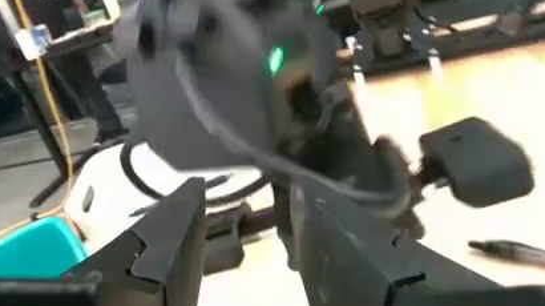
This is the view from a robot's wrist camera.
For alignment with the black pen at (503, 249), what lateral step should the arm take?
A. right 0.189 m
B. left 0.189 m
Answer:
A.
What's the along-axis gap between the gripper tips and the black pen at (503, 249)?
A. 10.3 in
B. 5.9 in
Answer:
B.
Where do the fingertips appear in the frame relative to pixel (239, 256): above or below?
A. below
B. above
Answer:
B.
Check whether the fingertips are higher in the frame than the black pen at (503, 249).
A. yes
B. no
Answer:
A.
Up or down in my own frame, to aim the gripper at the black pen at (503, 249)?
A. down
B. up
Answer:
A.
